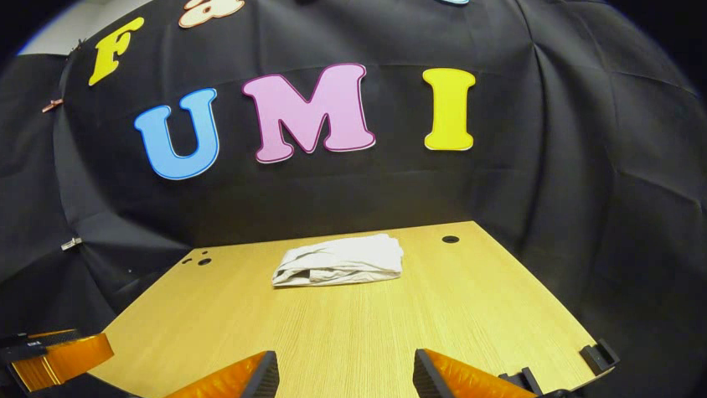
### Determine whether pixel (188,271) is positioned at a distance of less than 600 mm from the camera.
no

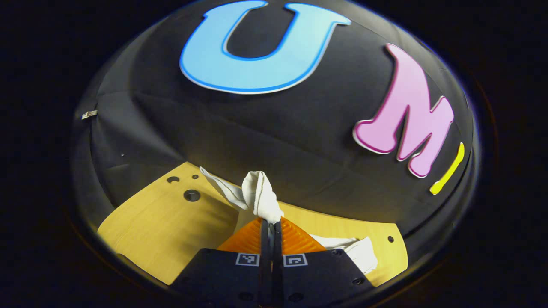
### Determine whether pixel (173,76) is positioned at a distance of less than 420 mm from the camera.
yes

